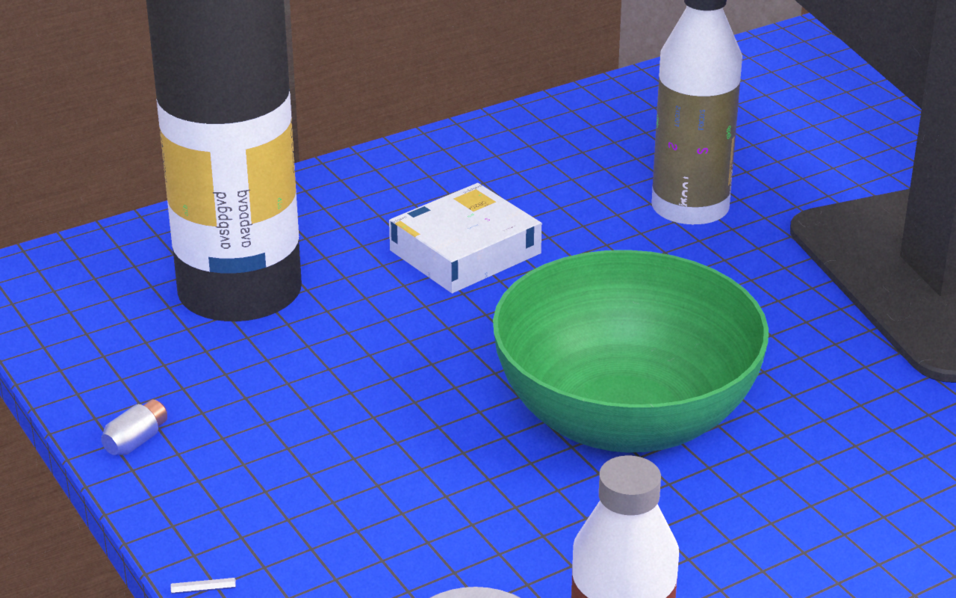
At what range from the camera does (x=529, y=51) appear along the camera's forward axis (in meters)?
3.629

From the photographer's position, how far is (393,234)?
1.376 m

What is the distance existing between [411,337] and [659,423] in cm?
23.3

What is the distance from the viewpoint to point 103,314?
132.2 cm

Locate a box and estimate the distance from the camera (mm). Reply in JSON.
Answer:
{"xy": [465, 237], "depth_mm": 1353}

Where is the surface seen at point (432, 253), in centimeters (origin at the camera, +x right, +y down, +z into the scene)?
(-3.2, -3.2, 134.3)

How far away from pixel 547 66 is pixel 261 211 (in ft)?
7.725

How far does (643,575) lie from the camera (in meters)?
0.933

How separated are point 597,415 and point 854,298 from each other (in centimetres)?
28.4

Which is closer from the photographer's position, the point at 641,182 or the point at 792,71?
the point at 641,182

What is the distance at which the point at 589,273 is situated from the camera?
49.72 inches

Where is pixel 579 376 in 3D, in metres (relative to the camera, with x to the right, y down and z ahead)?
(0.067, 0.051, 1.252)

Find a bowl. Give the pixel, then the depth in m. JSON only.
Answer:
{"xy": [629, 347], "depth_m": 1.267}

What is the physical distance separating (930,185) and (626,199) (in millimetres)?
244

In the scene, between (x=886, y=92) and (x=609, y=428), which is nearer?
(x=609, y=428)

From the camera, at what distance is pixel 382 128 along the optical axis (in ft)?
11.093

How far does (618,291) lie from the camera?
49.97 inches

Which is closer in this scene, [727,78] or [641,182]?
[727,78]

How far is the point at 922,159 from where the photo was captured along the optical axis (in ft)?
4.298
